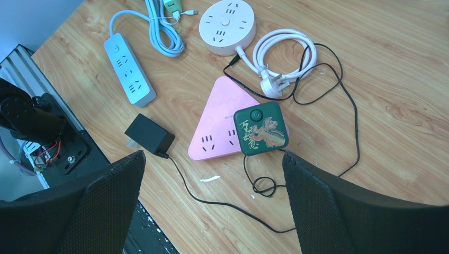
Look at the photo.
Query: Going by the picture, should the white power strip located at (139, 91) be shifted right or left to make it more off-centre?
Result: Left.
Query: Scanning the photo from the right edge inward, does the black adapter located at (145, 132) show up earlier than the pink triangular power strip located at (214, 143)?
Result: No.
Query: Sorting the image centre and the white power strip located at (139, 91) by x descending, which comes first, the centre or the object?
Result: The centre.
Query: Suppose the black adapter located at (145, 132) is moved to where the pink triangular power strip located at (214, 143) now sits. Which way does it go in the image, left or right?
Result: Right.
